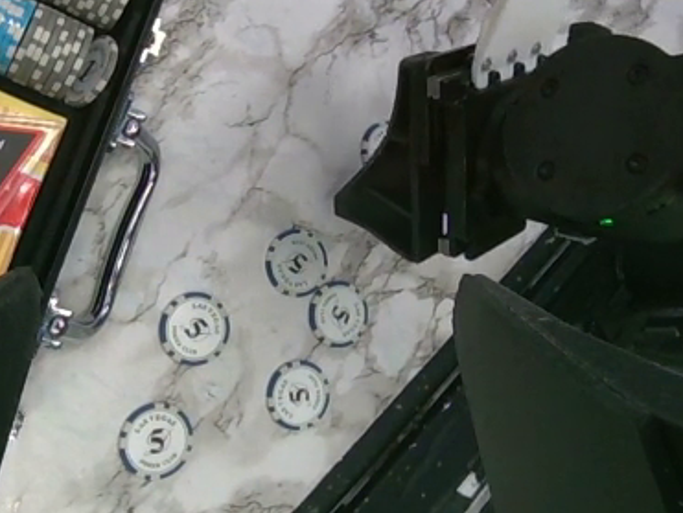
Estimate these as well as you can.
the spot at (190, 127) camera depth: 400 millimeters
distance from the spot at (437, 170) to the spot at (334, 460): 197 millimeters
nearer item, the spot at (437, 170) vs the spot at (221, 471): The spot at (437, 170)
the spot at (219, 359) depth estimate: 406 millimeters
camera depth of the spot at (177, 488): 392 millimeters
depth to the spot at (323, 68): 446 millimeters
